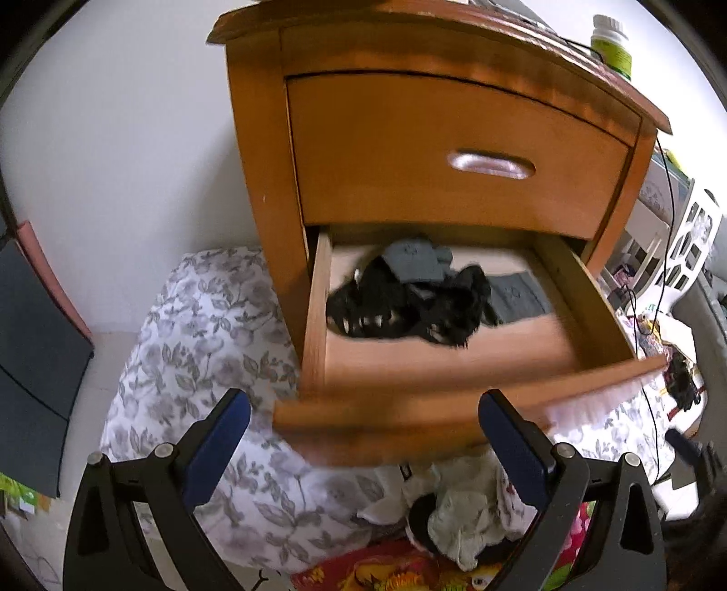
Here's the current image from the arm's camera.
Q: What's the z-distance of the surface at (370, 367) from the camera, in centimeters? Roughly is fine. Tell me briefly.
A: Maybe 28 cm.
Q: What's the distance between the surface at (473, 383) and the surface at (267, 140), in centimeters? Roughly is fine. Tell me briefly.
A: approx 30 cm
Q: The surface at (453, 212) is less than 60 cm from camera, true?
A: yes
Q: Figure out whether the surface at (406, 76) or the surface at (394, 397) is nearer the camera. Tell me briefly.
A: Going with the surface at (406, 76).
